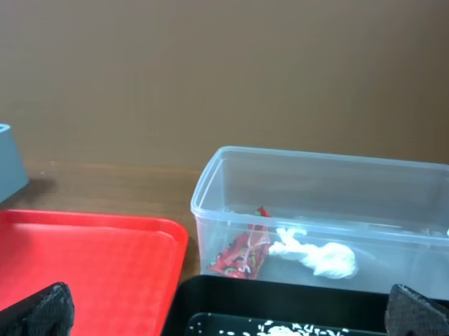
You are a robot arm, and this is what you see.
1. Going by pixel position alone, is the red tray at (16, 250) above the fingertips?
yes
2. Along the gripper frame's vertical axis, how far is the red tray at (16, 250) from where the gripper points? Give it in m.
down by 0.170 meters
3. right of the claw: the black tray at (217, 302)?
no
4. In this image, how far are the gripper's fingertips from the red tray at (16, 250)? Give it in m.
0.397 meters
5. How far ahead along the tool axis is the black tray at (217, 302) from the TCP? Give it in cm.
16.7 centimeters
